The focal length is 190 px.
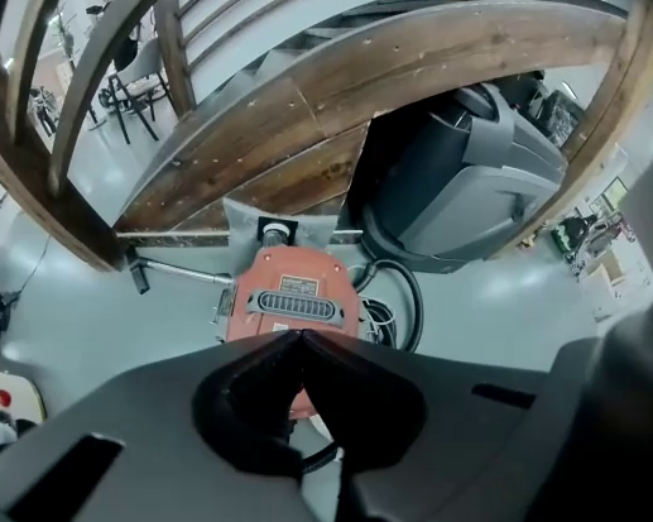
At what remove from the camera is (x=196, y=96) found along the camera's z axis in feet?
3.579

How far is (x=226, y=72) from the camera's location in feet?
3.215

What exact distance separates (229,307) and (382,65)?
1.877 ft

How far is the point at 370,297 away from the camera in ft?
2.579

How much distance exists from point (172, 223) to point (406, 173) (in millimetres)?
903

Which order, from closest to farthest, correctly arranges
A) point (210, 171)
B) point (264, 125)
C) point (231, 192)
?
point (264, 125), point (210, 171), point (231, 192)

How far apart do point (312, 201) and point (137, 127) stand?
197.8 cm

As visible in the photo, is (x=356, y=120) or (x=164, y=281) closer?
(x=356, y=120)

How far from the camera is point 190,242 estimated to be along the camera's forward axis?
2.410 feet

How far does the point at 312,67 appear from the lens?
10.64 inches

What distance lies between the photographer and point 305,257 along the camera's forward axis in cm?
32.4

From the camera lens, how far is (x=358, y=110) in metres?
0.371

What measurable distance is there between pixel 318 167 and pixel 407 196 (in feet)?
1.038

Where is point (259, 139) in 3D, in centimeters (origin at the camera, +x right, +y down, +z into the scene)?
(-16.2, -30.2, 39.9)

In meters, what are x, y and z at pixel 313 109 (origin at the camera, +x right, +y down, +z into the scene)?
(-0.020, -0.343, 0.355)

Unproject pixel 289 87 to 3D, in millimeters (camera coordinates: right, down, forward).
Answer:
(-67, -362, 301)

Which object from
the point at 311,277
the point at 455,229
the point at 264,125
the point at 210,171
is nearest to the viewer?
the point at 311,277

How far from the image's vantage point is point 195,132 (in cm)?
34.8

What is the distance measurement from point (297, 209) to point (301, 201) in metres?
0.043

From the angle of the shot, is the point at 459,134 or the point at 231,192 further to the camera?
the point at 231,192

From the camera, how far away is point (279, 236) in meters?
0.407

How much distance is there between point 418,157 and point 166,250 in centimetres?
112.4

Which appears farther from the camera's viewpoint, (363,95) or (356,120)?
(356,120)
